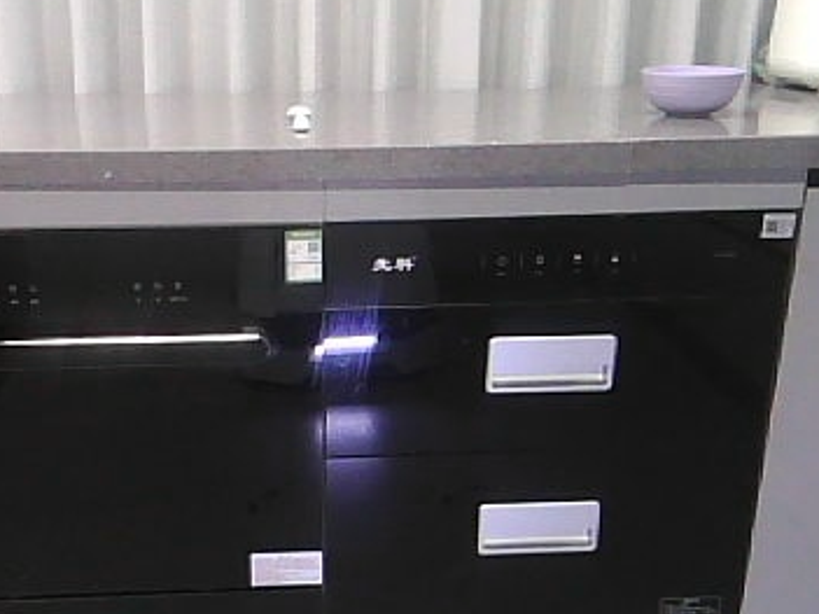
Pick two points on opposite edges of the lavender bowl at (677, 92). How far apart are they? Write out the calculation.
True size ≈ 11.2 cm
Endpoints: (645, 92), (736, 92)
Apparent size = 736 - 645 = 91 px
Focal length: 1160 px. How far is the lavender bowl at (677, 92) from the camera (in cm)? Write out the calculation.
Distance = focal length · true size / apparent size = 1160 · 11.2 / 91 = 142.8 cm
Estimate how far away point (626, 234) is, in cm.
141.5
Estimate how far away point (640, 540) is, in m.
1.586
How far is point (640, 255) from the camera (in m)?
1.426
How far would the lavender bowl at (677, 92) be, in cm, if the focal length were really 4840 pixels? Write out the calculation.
Distance = focal length · true size / apparent size = 4840 · 11.2 / 91 = 595.7 cm
